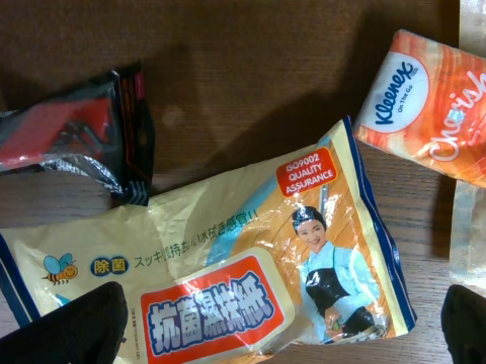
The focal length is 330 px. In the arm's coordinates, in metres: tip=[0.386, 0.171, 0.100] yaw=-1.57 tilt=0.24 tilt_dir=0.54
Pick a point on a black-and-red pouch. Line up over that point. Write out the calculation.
Black-and-red pouch: at (63, 136)
Where the gripper would land: (301, 217)
Error right in the picture ≈ -0.132 m
Error up in the picture ≈ 0.038 m
Picture right, in the arm's axes = (cos(yaw), sin(yaw)) = (cos(-1.57), sin(-1.57)) = (0.001, -1.000)
Picture up, in the arm's axes = (-sin(yaw), cos(yaw)) = (1.000, 0.001)
Move = error right · picture right + error up · picture up = -0.132 · (0.001, -1.000) + 0.038 · (1.000, 0.001) = (0.038, 0.132) m
Target = tip + move = (0.386, 0.171) + (0.038, 0.132) = (0.424, 0.303) m
Length of the move = √(0.038² + 0.132²) = 0.137 m
Lined up to begin with (within 0.02 m)? 0.137 ≥ 0.02, so no
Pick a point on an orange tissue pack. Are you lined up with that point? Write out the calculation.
Orange tissue pack: at (459, 106)
Where the gripper would land: (301, 217)
Error right in the picture ≈ 0.070 m
Error up in the picture ≈ 0.055 m
Picture right, in the arm's axes = (cos(yaw), sin(yaw)) = (cos(-1.57), sin(-1.57)) = (0.001, -1.000)
Picture up, in the arm's axes = (-sin(yaw), cos(yaw)) = (1.000, 0.001)
Move = error right · picture right + error up · picture up = 0.070 · (0.001, -1.000) + 0.055 · (1.000, 0.001) = (0.055, -0.070) m
Target = tip + move = (0.386, 0.171) + (0.055, -0.070) = (0.441, 0.101) m
Length of the move = √(0.055² + (-0.070)²) = 0.089 m
Lined up (within 0.02 m)? 0.089 ≥ 0.02, so no
